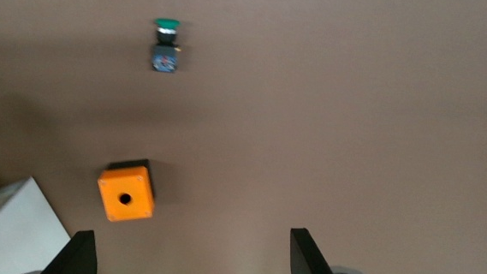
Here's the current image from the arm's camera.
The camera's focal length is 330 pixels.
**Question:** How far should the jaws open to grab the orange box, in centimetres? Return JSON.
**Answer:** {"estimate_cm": 8.2}

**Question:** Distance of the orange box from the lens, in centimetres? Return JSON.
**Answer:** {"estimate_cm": 53.3}

